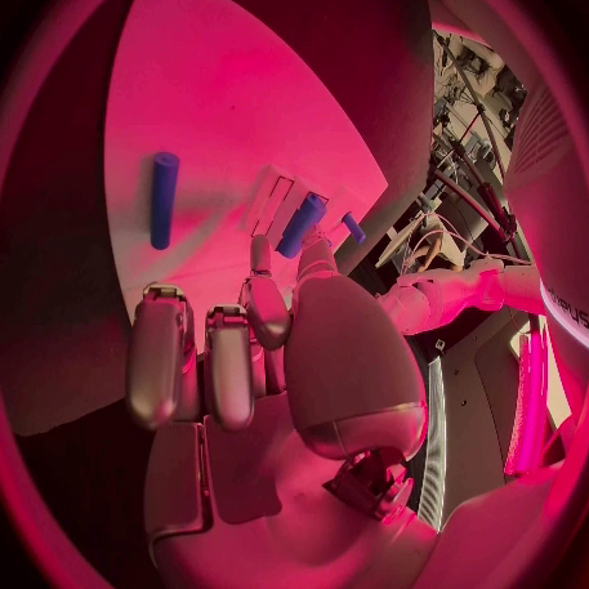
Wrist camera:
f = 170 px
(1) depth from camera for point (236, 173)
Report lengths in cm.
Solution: 10.9 cm.
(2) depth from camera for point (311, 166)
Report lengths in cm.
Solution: 14.9 cm.
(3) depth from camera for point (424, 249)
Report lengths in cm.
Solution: 164.8 cm.
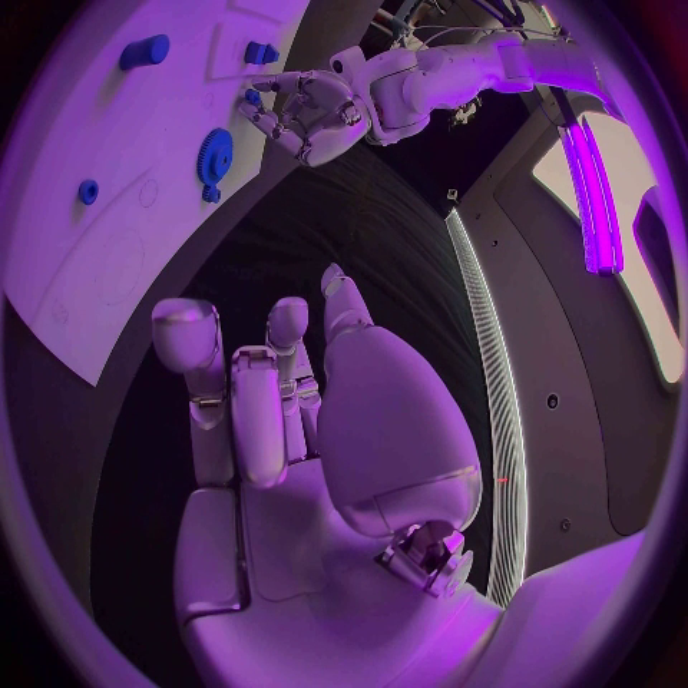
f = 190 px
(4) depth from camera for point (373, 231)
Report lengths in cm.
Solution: 127.2 cm.
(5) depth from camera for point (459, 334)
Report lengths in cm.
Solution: 147.4 cm.
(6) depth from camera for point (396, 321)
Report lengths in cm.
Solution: 103.9 cm.
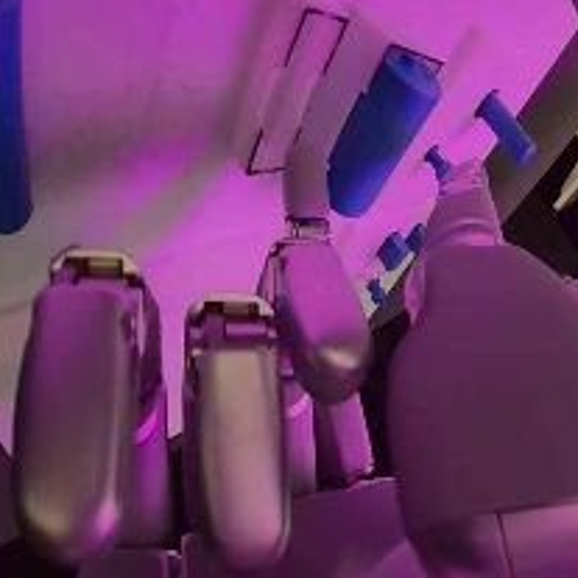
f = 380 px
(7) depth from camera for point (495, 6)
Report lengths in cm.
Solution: 15.4 cm.
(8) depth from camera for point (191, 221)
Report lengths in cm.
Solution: 15.7 cm.
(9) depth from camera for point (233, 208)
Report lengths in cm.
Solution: 16.8 cm.
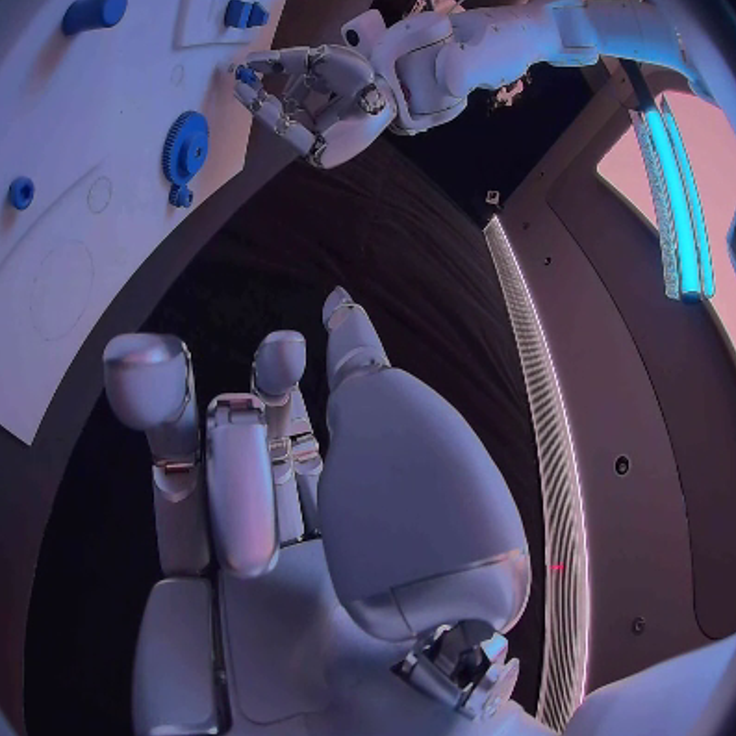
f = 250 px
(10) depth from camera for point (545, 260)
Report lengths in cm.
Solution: 201.3 cm.
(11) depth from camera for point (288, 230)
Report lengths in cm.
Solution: 90.6 cm.
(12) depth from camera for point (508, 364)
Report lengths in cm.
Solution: 175.5 cm.
